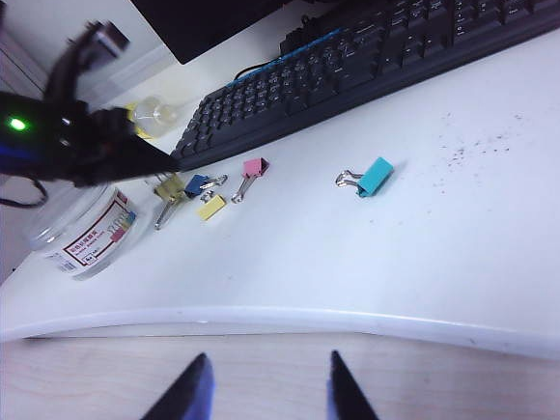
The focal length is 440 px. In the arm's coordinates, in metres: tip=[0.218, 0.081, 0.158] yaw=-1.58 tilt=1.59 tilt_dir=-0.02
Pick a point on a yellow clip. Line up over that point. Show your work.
Yellow clip: at (216, 203)
Going straight down, the gripper lands: below the image
Gap right in the image ≈ -0.143 m
Gap up in the image ≈ 0.277 m
Image right, in the arm's axes = (cos(yaw), sin(yaw)) = (cos(-1.58), sin(-1.58)) = (-0.009, -1.000)
Image up, in the arm's axes = (-sin(yaw), cos(yaw)) = (1.000, -0.009)
Move = gap right × image right + gap up × image up = -0.143 × (-0.009, -1.000) + 0.277 × (1.000, -0.009) = (0.278, 0.141) m
Goal = tip + move = (0.218, 0.081) + (0.278, 0.141) = (0.496, 0.222) m
Distance to move = √(0.278² + 0.141²) = 0.312 m
Already lined up (within 0.02 m)? 0.312 ≥ 0.02, so no
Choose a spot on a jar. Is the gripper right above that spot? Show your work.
Jar: at (83, 226)
Going straight down, the gripper lands: below the image
Gap right in the image ≈ -0.276 m
Gap up in the image ≈ 0.284 m
Image right, in the arm's axes = (cos(yaw), sin(yaw)) = (cos(-1.58), sin(-1.58)) = (-0.009, -1.000)
Image up, in the arm's axes = (-sin(yaw), cos(yaw)) = (1.000, -0.009)
Move = gap right × image right + gap up × image up = -0.276 × (-0.009, -1.000) + 0.284 × (1.000, -0.009) = (0.286, 0.273) m
Goal = tip + move = (0.218, 0.081) + (0.286, 0.273) = (0.504, 0.354) m
Distance to move = √(0.286² + 0.273²) = 0.395 m
Lined up (within 0.02 m)? 0.395 ≥ 0.02, so no
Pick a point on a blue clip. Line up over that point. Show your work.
Blue clip: at (369, 182)
Going straight down, the gripper lands: below the image
Gap right in the image ≈ 0.005 m
Gap up in the image ≈ 0.184 m
Image right, in the arm's axes = (cos(yaw), sin(yaw)) = (cos(-1.58), sin(-1.58)) = (-0.009, -1.000)
Image up, in the arm's axes = (-sin(yaw), cos(yaw)) = (1.000, -0.009)
Move = gap right × image right + gap up × image up = 0.005 × (-0.009, -1.000) + 0.184 × (1.000, -0.009) = (0.184, -0.007) m
Goal = tip + move = (0.218, 0.081) + (0.184, -0.007) = (0.402, 0.074) m
Distance to move = √(0.184² + (-0.007)²) = 0.184 m
Already lined up (within 0.02 m)? 0.184 ≥ 0.02, so no
